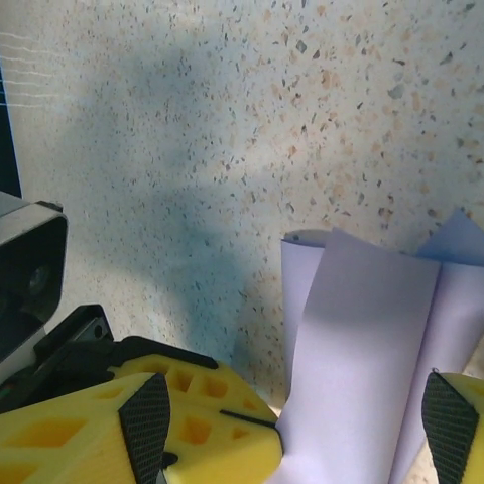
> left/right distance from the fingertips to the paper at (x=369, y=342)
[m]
0.020 meters right
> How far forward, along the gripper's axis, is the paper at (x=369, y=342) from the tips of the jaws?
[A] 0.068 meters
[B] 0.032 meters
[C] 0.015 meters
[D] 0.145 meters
[C]
